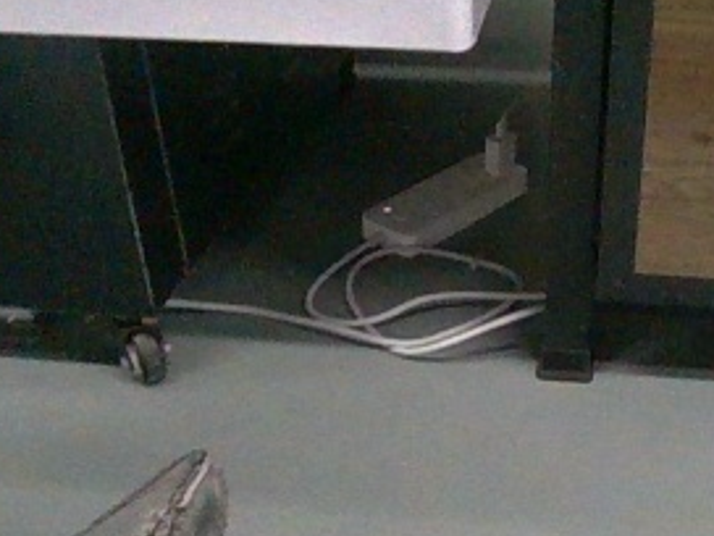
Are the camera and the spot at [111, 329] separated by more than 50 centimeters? Yes
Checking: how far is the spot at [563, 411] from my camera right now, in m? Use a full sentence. From where the picture was taken, the spot at [563, 411] is about 0.927 meters away.
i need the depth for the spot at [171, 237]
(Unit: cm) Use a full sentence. The depth of the spot at [171, 237] is 104.8 centimeters.
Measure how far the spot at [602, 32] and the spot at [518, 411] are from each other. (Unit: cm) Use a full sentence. The actual distance between the spot at [602, 32] and the spot at [518, 411] is close to 34.5 centimeters.
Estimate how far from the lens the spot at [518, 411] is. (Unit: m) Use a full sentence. The spot at [518, 411] lies at roughly 0.935 meters from the camera.
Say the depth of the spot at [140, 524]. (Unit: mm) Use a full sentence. Measured from the camera, the spot at [140, 524] is 89 millimeters away.
